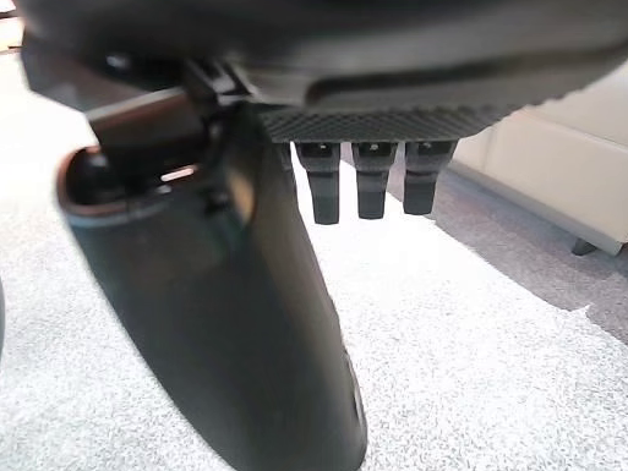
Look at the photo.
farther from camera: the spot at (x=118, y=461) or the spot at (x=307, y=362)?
the spot at (x=118, y=461)

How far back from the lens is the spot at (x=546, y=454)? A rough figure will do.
16 inches

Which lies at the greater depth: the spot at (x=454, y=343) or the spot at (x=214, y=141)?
the spot at (x=454, y=343)

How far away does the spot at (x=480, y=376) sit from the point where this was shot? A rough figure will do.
19 inches

